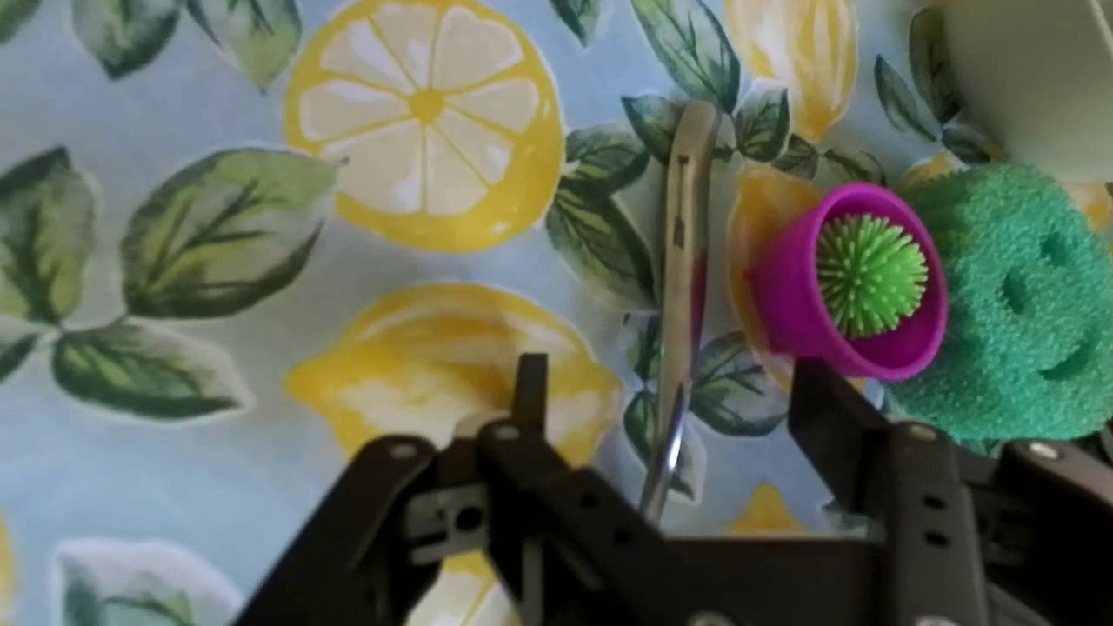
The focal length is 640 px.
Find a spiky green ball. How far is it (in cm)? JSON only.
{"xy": [872, 277], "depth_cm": 19.0}
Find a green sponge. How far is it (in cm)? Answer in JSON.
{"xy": [1000, 305], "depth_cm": 20.0}
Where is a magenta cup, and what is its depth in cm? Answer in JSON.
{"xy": [787, 296], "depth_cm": 18.9}
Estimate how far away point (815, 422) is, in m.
0.16
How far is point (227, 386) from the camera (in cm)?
14.1
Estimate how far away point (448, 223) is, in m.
0.17
